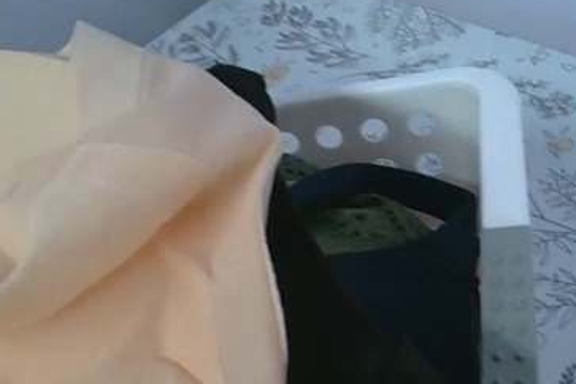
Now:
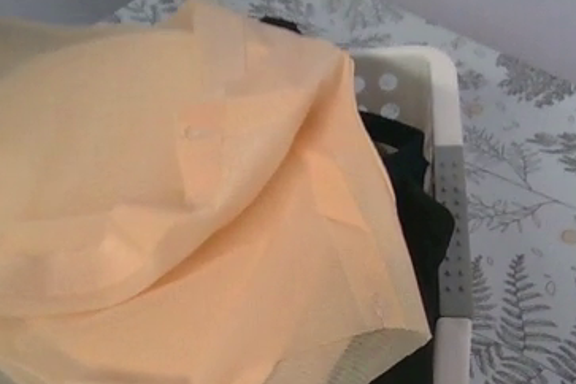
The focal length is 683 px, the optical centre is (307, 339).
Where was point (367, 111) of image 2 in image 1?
[391, 167]
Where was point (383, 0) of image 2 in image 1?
[440, 12]
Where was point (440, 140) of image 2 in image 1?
[489, 219]
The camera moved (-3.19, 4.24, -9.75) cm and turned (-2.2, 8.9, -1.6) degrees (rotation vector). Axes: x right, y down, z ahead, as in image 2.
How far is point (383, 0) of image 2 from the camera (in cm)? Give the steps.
In image 1: (440, 12)
Lens distortion: small
With the camera's turn undone = (440, 12) rotated by (2.2, -8.9, 1.6) degrees = (343, -12)
Shift in x = 343 - 383 = -40 px
Pixels from centre = 343 - 307 = 36 px
Depth = (focal length * move right - pixels from centre * move ahead) / shift = (683 * (-3.19) - 36 * (-9.75)) / (-40) = (-2178.77 - (-351)) / (-40) = -1827.77 / (-40) = 45.7 cm
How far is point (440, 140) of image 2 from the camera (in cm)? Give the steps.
In image 1: (489, 219)
Lens distortion: small
With the camera's turn undone = (489, 219) rotated by (2.2, -8.9, 1.6) degrees = (383, 199)
Shift in y = 199 - 140 = 59 px
Pixels from centre = 199 - 339 = -140 px
Depth = (focal length * move down - pixels from centre * move ahead) / shift = (683 * 4.24 - (-140) * (-9.75)) / 59 = (2895.92 - 1365) / 59 = 1530.92 / 59 = 25.9 cm
